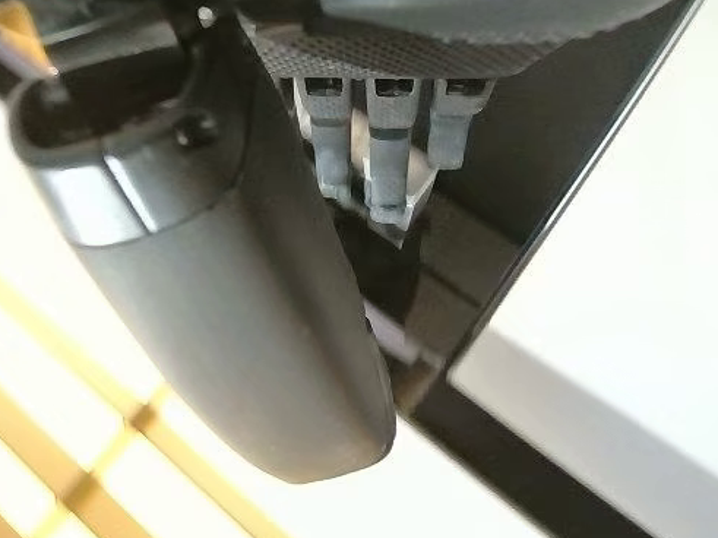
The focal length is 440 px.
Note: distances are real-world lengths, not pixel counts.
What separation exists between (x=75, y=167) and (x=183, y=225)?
0.013 metres

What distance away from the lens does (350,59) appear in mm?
67

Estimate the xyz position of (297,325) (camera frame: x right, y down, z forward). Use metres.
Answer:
(-0.010, 0.009, 0.068)

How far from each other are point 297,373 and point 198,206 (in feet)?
0.110

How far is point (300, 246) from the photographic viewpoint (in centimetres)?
6.4

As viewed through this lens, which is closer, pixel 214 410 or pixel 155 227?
pixel 155 227

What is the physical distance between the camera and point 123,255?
5.4 cm

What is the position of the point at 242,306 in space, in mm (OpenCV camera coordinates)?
(-16, 5, 62)

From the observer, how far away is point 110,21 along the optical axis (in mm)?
48

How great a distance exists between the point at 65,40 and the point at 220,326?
3.9cm

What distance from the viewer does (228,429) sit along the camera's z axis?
80 mm

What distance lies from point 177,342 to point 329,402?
0.099ft

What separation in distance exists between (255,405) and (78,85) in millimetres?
53

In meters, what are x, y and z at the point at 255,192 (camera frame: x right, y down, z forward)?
(-0.013, -0.010, 0.056)

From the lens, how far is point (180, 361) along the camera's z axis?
67 mm

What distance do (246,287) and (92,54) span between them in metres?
0.032

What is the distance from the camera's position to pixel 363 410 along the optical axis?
89 millimetres

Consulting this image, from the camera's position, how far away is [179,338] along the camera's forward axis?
64 mm

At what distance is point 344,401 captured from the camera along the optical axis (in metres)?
0.084
